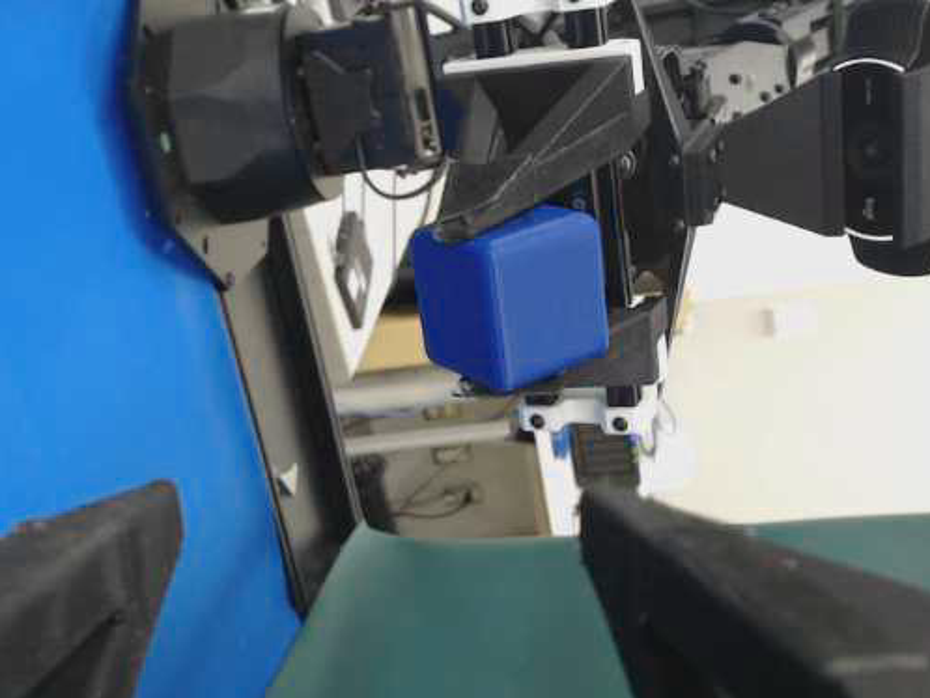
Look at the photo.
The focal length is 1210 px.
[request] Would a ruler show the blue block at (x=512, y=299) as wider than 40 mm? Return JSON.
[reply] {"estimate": true}
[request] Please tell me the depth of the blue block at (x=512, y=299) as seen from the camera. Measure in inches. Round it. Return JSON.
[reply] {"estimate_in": 12}
